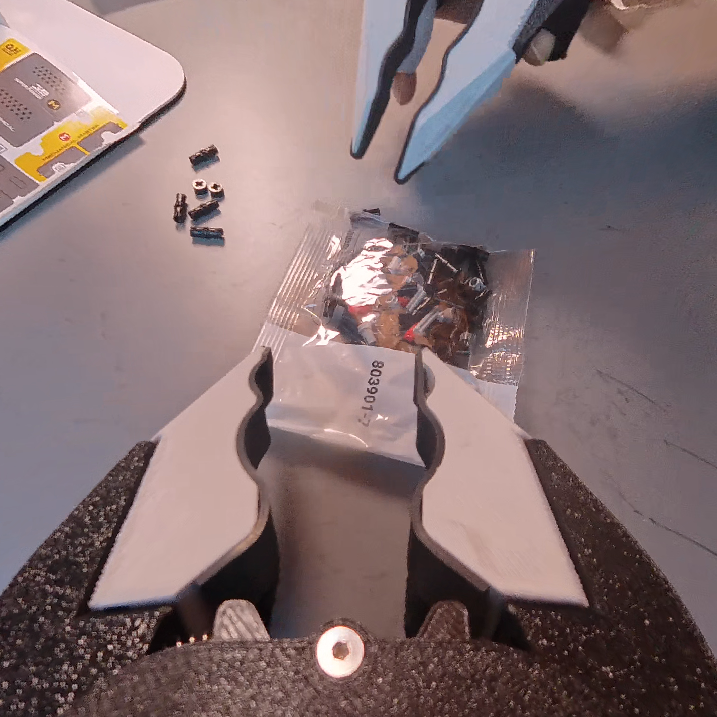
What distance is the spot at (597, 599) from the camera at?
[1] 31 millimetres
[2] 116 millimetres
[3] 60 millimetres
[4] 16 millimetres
3
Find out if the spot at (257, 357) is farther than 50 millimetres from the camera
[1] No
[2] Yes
2
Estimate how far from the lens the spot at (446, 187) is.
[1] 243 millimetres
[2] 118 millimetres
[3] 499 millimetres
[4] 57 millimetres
1
